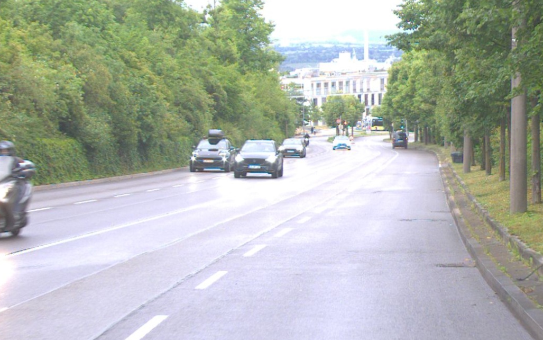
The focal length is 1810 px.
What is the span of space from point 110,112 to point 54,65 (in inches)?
205

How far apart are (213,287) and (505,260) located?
4439 millimetres

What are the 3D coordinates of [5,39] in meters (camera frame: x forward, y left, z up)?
(60.84, 8.90, 4.31)

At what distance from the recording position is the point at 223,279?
21.2 m

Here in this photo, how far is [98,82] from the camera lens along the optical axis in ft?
229

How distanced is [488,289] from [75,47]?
55.0 metres

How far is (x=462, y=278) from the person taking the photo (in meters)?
21.6

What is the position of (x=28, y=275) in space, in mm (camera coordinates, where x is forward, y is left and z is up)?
(21535, 2870, -1237)

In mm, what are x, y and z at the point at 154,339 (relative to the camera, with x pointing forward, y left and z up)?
(14662, 949, -1361)

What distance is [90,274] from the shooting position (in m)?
21.7

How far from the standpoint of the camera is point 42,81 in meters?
59.8

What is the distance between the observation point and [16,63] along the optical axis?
5909cm

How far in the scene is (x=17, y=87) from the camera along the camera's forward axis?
59.5 meters

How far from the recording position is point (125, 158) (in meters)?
73.5

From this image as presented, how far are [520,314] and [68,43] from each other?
190ft

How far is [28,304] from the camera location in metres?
17.6
